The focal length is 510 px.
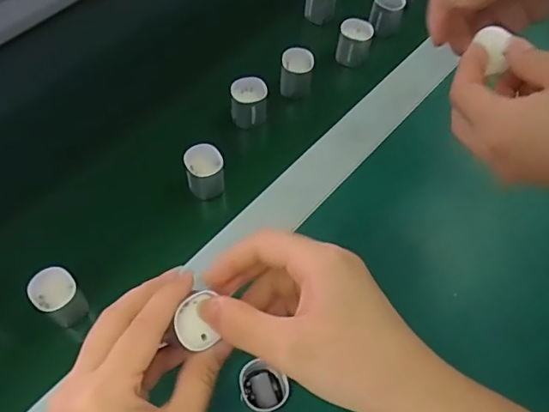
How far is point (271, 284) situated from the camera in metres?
0.287

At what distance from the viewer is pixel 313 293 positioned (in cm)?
23.4

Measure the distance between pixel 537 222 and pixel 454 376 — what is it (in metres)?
0.228

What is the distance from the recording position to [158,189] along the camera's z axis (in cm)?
48.4

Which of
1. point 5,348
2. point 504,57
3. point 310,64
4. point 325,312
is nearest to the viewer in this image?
point 325,312

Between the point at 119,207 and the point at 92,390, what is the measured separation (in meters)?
0.282

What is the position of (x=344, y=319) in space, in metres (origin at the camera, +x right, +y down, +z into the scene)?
(0.031, 0.050, 0.227)

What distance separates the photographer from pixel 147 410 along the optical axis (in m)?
0.225

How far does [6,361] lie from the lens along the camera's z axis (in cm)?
38.6

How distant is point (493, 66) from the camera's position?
0.304 meters

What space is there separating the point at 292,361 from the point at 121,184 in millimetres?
320

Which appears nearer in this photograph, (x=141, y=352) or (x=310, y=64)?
(x=141, y=352)

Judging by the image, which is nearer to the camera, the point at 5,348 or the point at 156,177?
the point at 5,348

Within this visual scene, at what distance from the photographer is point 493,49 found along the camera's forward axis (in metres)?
0.302

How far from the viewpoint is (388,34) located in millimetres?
542

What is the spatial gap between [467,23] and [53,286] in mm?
337

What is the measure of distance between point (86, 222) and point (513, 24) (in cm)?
38.4

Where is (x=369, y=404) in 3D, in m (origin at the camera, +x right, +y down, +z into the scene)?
(0.041, 0.086, 0.222)

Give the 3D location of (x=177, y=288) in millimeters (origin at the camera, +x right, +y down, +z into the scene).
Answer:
(-48, 41, 255)

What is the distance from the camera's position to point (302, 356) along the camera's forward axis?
0.223m

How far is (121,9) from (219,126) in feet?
0.773

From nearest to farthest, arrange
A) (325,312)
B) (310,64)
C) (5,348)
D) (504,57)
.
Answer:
(325,312), (504,57), (5,348), (310,64)

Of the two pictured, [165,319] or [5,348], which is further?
[5,348]
